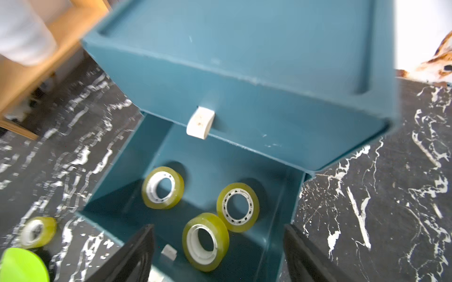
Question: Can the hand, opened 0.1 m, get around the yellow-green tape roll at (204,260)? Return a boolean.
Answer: true

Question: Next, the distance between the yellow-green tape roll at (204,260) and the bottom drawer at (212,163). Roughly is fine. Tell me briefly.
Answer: Roughly 0.10 m.

